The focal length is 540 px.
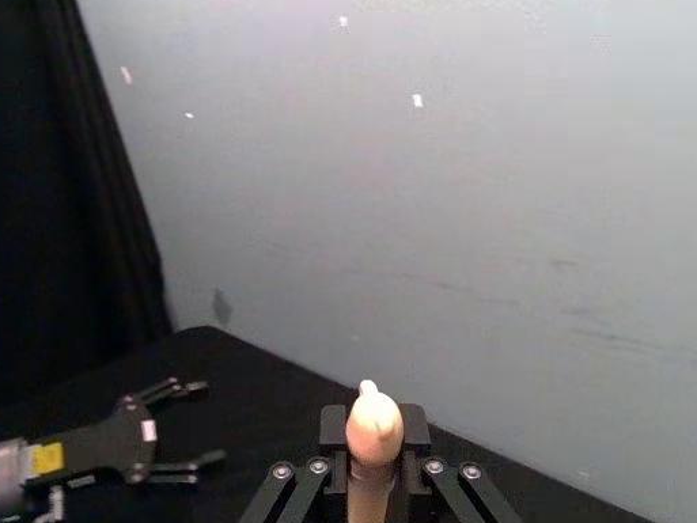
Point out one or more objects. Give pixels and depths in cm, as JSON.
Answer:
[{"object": "handle", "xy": [372, 462], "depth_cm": 14.4}]

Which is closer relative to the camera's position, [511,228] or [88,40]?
[511,228]

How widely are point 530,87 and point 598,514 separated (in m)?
0.362

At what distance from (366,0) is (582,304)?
0.332 meters

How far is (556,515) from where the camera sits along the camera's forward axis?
1.531ft

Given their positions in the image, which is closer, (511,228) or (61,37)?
(511,228)

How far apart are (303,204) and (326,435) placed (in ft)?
1.746

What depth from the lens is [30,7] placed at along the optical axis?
89.4 cm

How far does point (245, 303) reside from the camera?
860 mm

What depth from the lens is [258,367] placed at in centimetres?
79.7

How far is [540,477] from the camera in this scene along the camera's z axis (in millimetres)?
508

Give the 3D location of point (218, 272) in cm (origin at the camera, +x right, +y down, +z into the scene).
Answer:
(-21.7, 1.8, 89.3)

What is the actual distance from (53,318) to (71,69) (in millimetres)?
448

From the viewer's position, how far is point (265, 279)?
2.591 ft

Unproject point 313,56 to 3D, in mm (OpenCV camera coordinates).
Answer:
(-38, -218, 564)

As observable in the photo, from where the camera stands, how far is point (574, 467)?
19.59 inches

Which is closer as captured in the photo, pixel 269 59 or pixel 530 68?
pixel 530 68

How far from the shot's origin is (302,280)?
720mm
